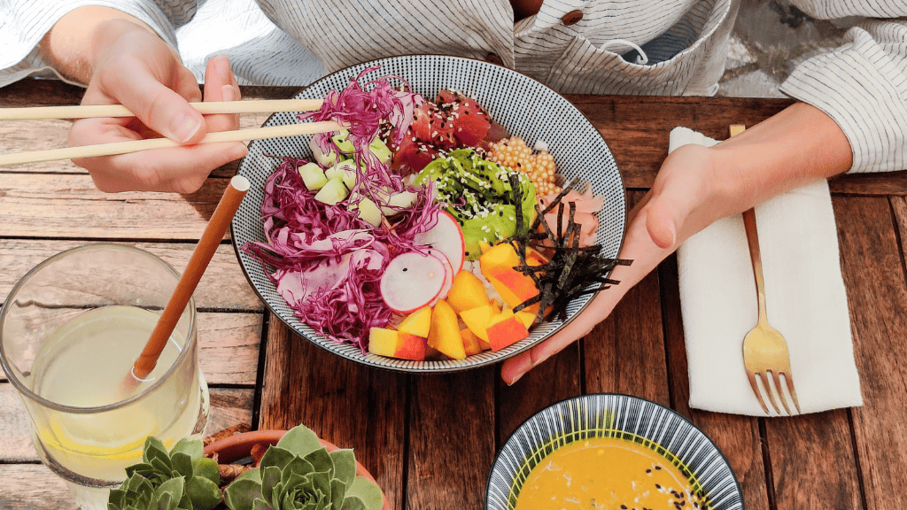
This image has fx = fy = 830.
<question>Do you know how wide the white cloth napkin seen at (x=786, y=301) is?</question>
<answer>11cm</answer>
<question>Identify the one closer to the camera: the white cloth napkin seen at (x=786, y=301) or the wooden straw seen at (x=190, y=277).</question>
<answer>The wooden straw</answer>
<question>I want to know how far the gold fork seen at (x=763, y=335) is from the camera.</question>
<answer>56cm</answer>
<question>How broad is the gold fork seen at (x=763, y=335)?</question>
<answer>2cm</answer>
